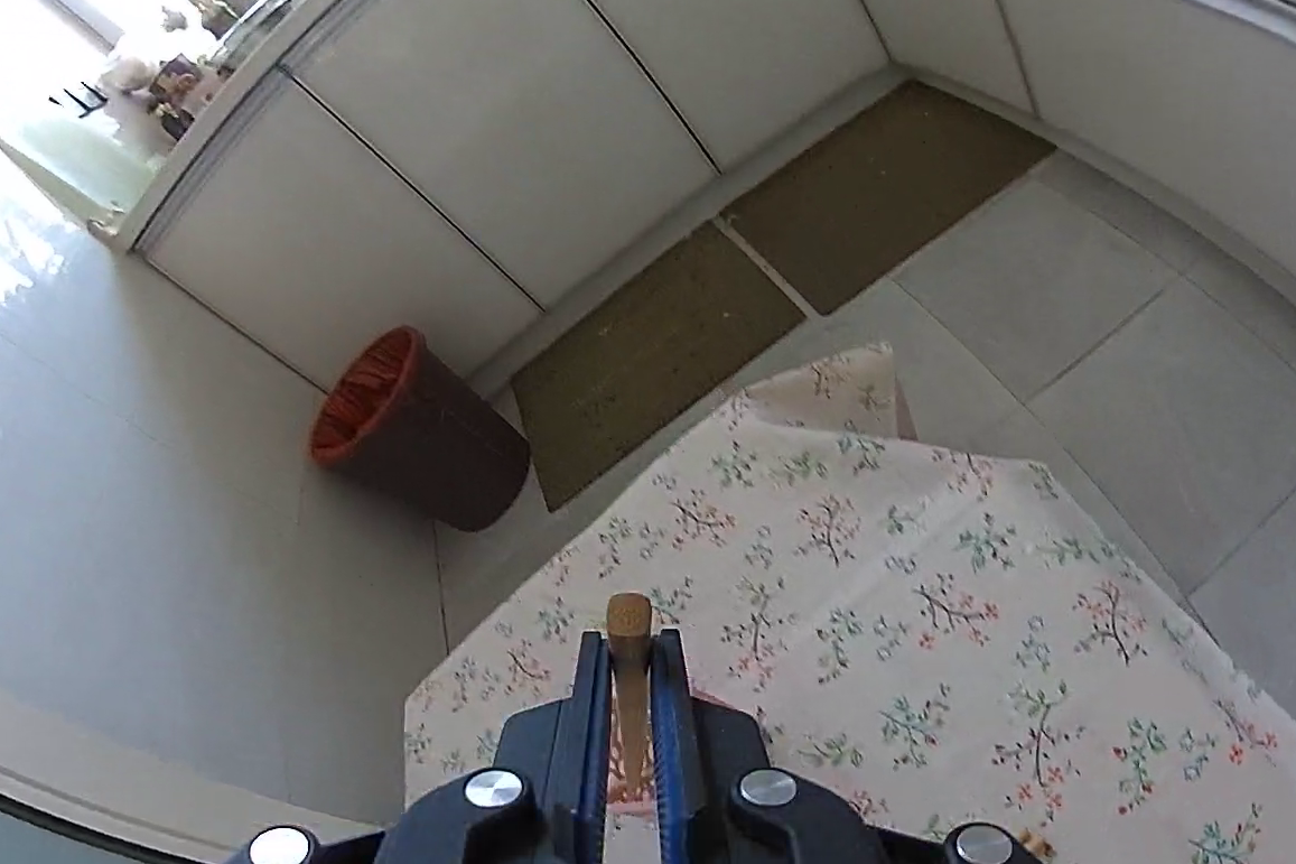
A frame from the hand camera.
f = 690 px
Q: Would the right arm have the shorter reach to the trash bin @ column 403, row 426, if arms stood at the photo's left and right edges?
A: no
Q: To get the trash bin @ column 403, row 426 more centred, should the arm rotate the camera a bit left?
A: yes
